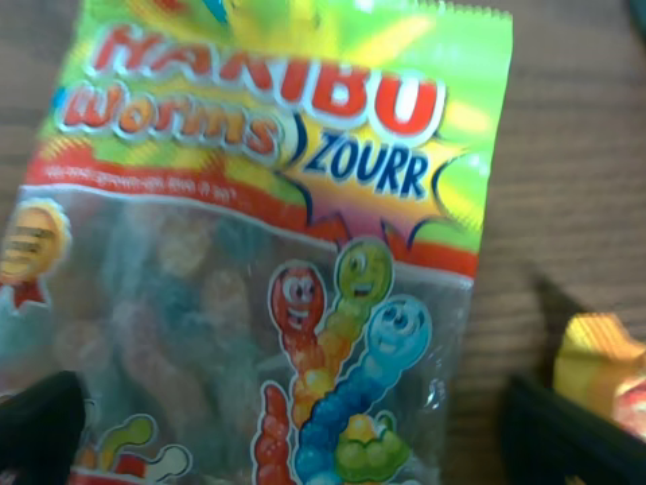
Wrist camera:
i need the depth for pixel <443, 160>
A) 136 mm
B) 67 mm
A
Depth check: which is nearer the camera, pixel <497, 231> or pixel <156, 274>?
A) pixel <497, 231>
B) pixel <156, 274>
B
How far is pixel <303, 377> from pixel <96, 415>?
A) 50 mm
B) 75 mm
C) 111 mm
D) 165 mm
A
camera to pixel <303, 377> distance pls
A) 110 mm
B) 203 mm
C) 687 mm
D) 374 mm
A
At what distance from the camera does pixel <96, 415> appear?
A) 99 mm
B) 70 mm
A
